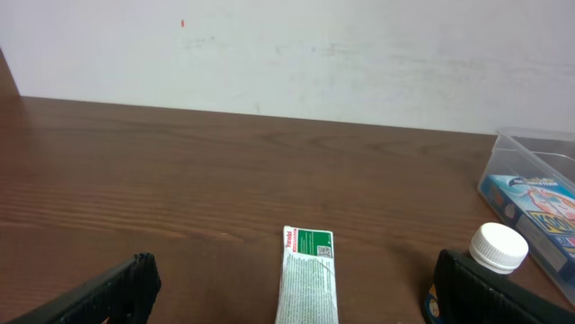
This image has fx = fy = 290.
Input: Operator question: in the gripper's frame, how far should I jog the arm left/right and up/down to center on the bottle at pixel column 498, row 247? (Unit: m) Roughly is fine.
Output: The in-plane displacement from the gripper axis to the bottle at pixel column 498, row 247 amounts to 0.14 metres right and 0.06 metres down.
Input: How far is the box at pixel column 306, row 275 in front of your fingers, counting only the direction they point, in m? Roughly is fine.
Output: The remaining forward travel before the fingers are even with the box at pixel column 306, row 275 is 0.12 metres.
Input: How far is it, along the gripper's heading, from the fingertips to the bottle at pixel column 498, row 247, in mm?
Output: Counting only the direction the gripper points, the bottle at pixel column 498, row 247 is ahead of the jaw tips by 79 millimetres.
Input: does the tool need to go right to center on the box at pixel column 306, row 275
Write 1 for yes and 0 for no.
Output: 1
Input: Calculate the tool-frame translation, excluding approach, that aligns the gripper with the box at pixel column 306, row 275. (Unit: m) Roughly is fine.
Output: The sideways and vertical offset from the gripper's axis to the box at pixel column 306, row 275 is 0.01 metres right and 0.13 metres down.
